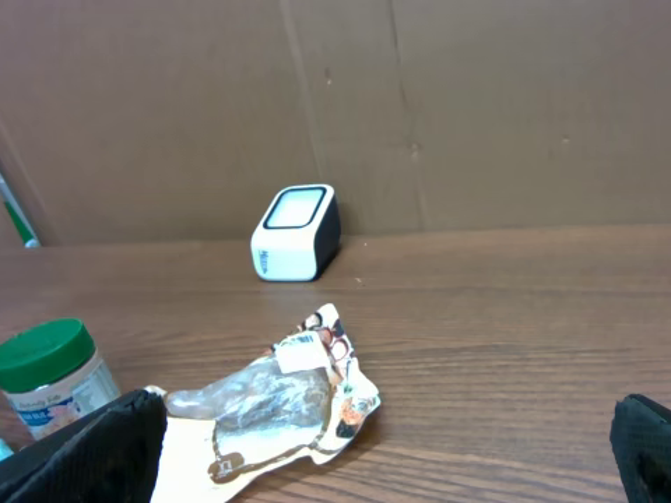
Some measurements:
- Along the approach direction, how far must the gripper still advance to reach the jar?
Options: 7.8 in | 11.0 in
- 7.8 in
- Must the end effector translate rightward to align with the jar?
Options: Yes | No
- No
